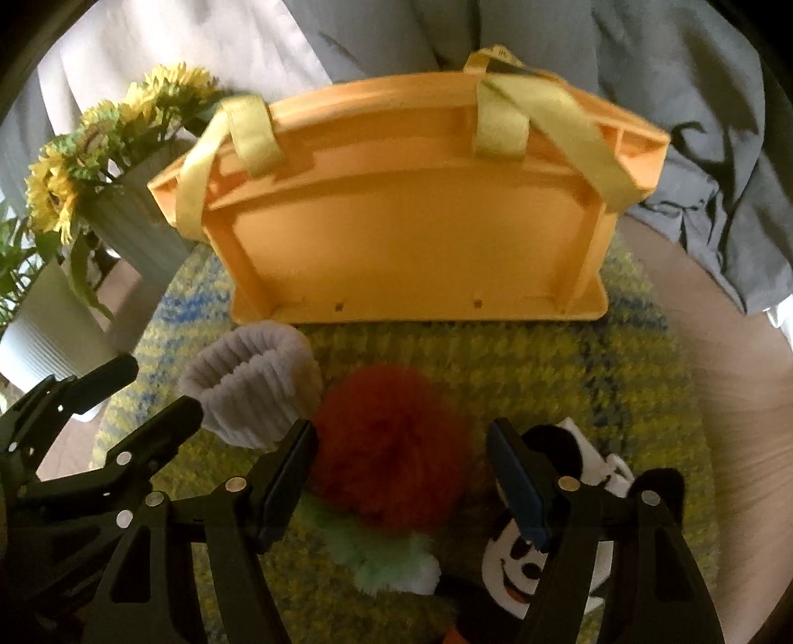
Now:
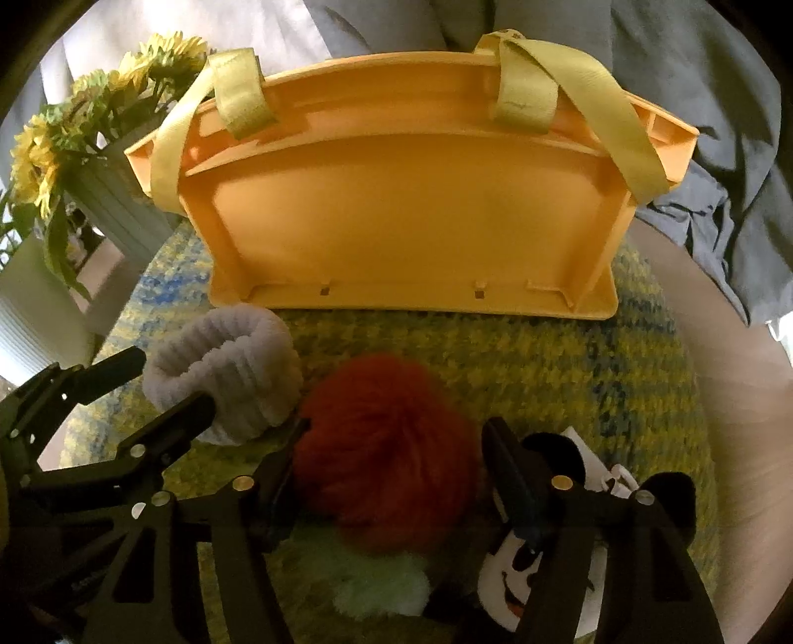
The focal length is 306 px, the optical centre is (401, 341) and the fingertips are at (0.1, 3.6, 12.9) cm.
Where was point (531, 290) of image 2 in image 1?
[524, 297]
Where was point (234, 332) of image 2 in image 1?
[261, 347]
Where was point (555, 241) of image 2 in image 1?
[543, 251]
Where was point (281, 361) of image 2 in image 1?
[304, 371]
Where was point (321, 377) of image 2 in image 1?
[337, 384]
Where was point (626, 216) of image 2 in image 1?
[607, 223]
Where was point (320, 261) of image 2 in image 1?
[333, 281]
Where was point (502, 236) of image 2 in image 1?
[493, 251]
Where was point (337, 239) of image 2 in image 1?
[347, 261]
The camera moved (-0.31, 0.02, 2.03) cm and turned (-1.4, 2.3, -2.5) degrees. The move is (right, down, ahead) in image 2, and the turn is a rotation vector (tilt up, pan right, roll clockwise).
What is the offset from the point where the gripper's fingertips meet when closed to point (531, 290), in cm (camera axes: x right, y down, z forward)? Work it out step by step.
Match in image 1: (524, 297)
Lens distortion: small
Without the rotation = (524, 297) rotated by (1.4, -2.3, 2.5) degrees = (512, 295)
Disparity in x = 512 − 531 = -19 px
Pixels from centre = 512 − 401 = 111 px
Depth = (focal length × move right − pixels from centre × move ahead) ÷ disparity = (306 × (-0.31) − 111 × 2.03) ÷ (-19) = (-94.86 − 225.33) ÷ (-19) = -320.19 ÷ (-19) = 16.9 cm
Right of the camera ≈ 7.7 cm
Down from the camera ≈ -3.0 cm
From the fingertips = (right, down, depth) − fingertips = (7.7, -3.0, 16.9) − (0.1, 3.6, 12.9) = (7.6, -6.6, 4.0) cm
If I closed now, would that point be between the fingertips? no
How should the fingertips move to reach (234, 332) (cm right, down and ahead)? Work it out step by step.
Match in image 1: (261, 347)
Lens distortion: too large to triangulate
Depth by eye ≈ 12.6 cm
Right of the camera ≈ -7.7 cm
Down from the camera ≈ -0.4 cm
From the fingertips = (right, down, depth) − fingertips = (-7.7, -0.4, 12.6) − (0.1, 3.6, 12.9) = (-7.8, -4.0, -0.3) cm
If I closed now, would that point be between the fingertips? no
